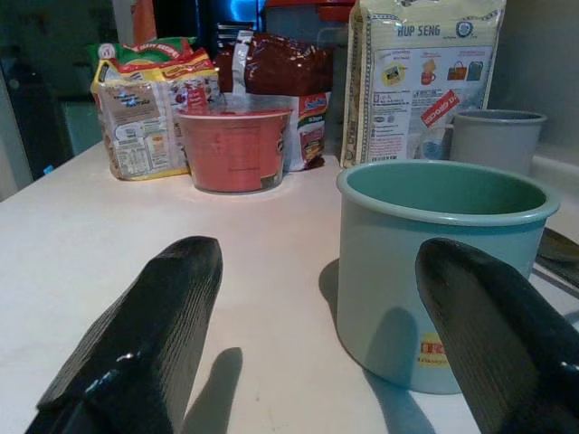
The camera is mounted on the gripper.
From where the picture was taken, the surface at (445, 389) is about 149 millimeters away.
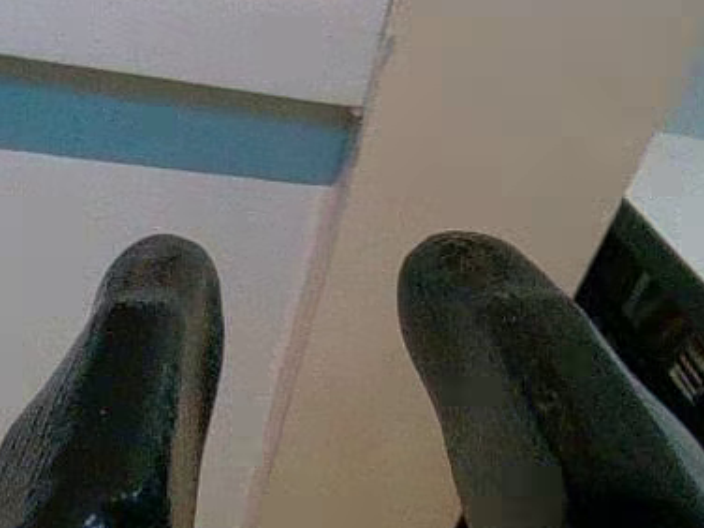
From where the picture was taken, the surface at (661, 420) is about 70 millimeters away.
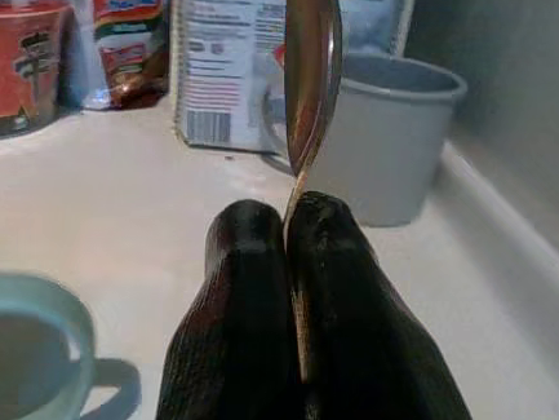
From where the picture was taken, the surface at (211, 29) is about 319 millimeters away.
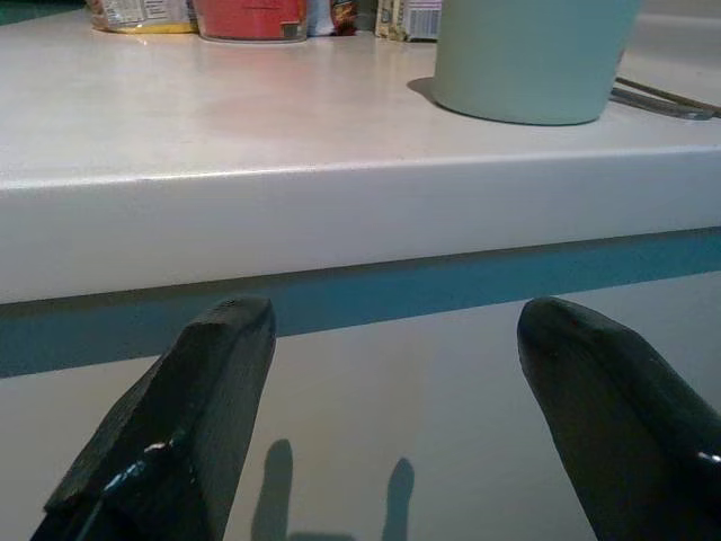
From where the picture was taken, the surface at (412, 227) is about 149 millimeters away.
